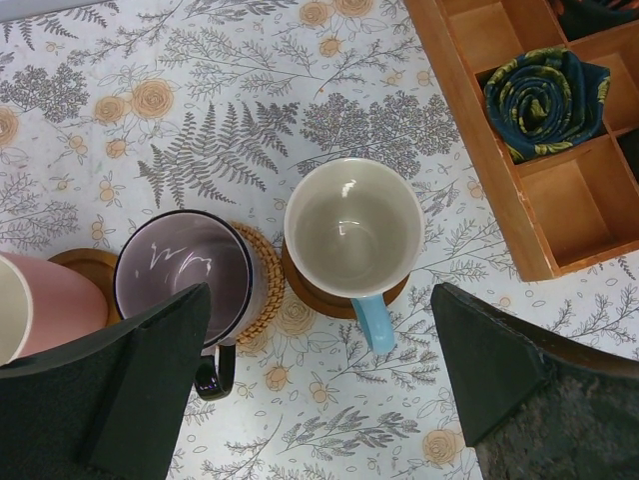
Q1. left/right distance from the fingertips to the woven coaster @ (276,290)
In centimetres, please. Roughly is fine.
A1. left 4 cm

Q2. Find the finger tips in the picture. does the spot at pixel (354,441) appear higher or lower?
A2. lower

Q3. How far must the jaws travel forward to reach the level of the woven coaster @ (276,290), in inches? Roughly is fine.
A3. approximately 4 in

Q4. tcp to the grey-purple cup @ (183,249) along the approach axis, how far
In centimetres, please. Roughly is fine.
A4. approximately 11 cm

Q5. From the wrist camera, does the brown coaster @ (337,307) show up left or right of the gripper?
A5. right

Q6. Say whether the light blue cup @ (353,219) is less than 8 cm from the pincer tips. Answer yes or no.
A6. no

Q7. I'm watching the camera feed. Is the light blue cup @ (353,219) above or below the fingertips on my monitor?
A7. above

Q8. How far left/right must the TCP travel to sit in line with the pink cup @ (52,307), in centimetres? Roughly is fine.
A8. left 17 cm

